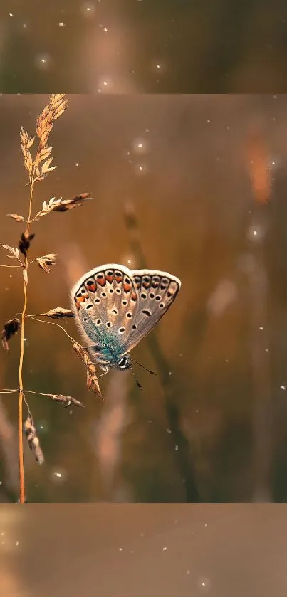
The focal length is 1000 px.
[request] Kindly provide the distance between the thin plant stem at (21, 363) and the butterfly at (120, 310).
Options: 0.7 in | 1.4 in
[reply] 0.7 in
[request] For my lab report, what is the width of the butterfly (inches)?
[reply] 0.6 in
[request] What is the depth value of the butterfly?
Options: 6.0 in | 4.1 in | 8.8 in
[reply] 6.0 in
